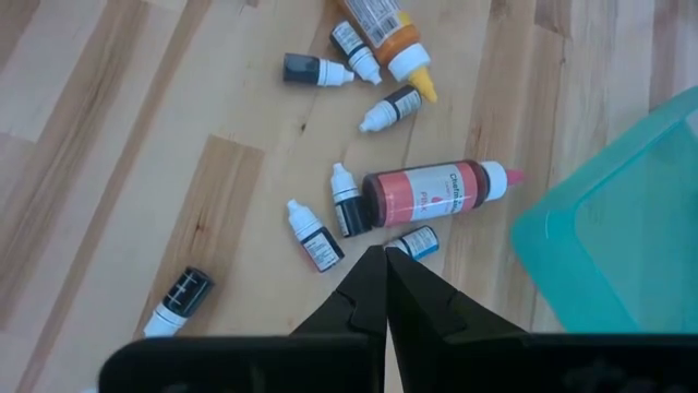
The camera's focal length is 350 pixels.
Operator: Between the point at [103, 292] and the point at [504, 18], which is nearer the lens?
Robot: the point at [103, 292]
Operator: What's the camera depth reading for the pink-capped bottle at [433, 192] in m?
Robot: 0.222 m
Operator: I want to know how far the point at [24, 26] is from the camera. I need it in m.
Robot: 0.215 m
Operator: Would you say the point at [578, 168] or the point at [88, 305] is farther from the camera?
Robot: the point at [578, 168]
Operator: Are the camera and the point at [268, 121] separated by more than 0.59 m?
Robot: no
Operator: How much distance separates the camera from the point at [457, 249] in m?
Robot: 0.256 m
